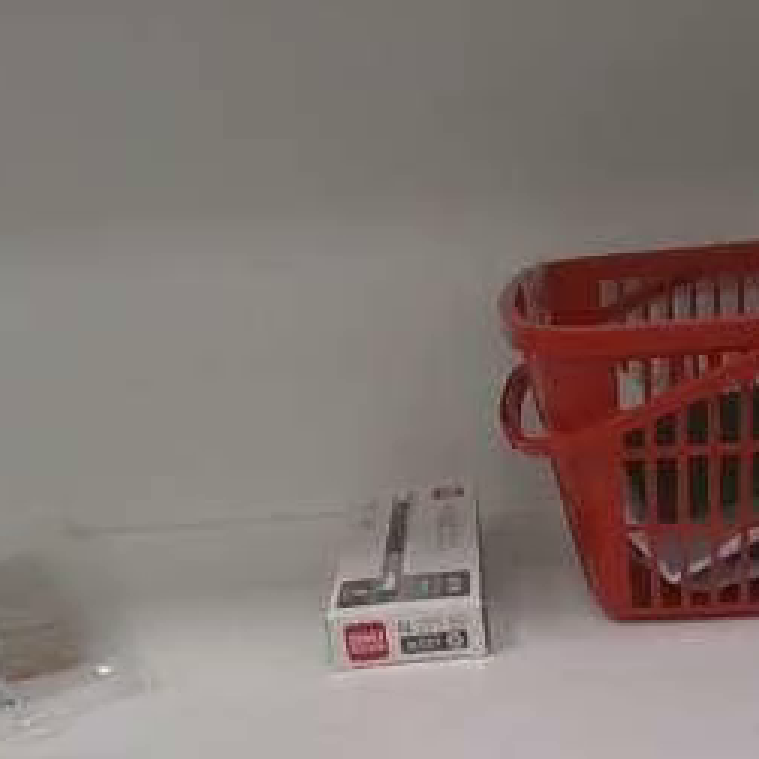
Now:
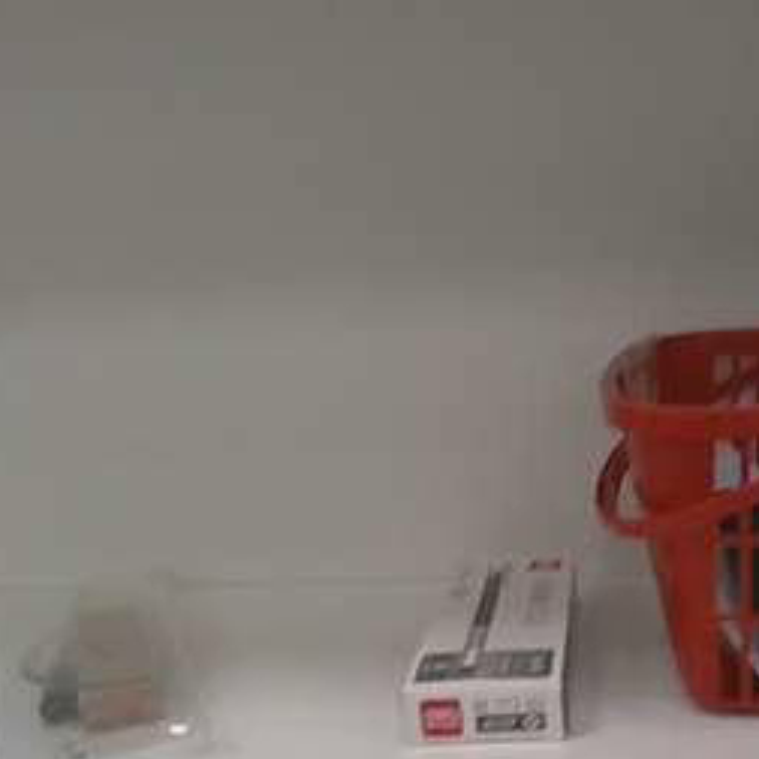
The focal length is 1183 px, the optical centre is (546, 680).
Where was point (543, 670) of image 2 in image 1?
[461, 590]
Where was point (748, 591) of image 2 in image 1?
[653, 503]
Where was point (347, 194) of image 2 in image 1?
[224, 126]
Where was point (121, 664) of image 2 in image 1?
[31, 613]
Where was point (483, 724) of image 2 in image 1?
[407, 645]
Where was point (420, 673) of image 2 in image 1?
[341, 599]
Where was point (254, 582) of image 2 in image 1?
[152, 527]
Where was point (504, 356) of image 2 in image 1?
[392, 288]
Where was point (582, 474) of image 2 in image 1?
[485, 396]
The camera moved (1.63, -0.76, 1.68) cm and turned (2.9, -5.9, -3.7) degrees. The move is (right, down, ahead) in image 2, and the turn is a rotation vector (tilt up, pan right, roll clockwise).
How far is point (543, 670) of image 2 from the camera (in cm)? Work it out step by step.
In image 1: (461, 590)
Lens distortion: small
With the camera's turn undone = (461, 590) rotated by (-2.9, 5.9, 3.7) degrees = (587, 649)
Shift in x = 587 - 543 = 44 px
Pixels from centre = 587 - 546 = 41 px
Depth = (focal length * move right - pixels from centre * move ahead) / shift = (1183 * 1.63 - 41 * 1.68) / 44 = (1928.29 - 68.88) / 44 = 1859.41 / 44 = 42.3 cm
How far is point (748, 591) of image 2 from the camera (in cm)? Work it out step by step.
In image 1: (653, 503)
Lens distortion: small
With the camera's turn undone = (653, 503) rotated by (-2.9, 5.9, 3.7) degrees = (786, 573)
Shift in x = 786 - 748 = 38 px
Pixels from centre = 786 - 546 = 240 px
Depth = (focal length * move right - pixels from centre * move ahead) / shift = (1183 * 1.63 - 240 * 1.68) / 38 = (1928.29 - 403.2) / 38 = 1525.09 / 38 = 40.1 cm
